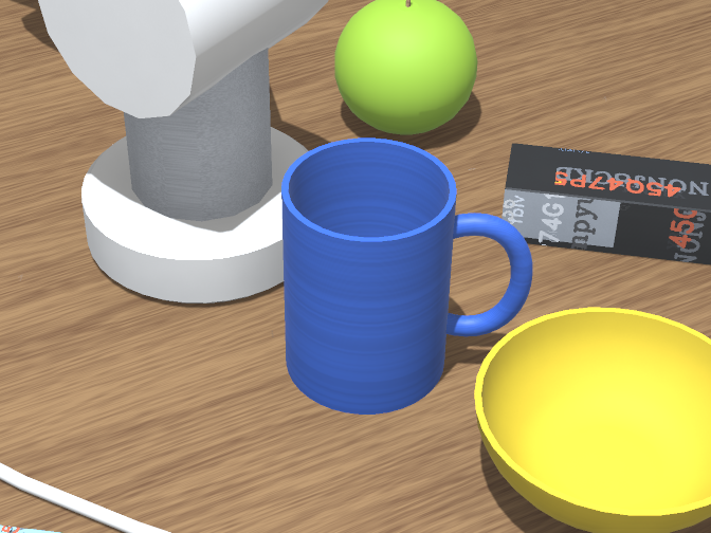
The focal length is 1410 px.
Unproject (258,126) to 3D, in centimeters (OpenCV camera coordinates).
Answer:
(-4.7, -6.8, 68.0)

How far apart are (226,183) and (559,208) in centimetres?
17.1

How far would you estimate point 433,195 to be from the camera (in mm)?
632

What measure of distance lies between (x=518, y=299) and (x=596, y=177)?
0.12 metres

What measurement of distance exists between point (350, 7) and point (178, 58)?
34.5cm

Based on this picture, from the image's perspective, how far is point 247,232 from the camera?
0.69 metres

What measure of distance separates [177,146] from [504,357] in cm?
18.5

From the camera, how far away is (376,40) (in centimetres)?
76.9

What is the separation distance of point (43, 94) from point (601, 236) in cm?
34.6

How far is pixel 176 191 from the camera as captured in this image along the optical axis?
2.244 feet

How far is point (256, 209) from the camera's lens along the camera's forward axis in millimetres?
701

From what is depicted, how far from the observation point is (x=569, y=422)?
2.076ft

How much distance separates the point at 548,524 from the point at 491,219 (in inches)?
5.20

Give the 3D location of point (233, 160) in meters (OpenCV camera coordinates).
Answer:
(-0.059, -0.051, 0.677)

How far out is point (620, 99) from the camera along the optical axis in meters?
0.85

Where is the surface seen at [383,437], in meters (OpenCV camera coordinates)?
(0.013, 0.076, 0.630)

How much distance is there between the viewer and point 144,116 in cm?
63.9

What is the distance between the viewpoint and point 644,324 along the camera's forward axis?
634 mm
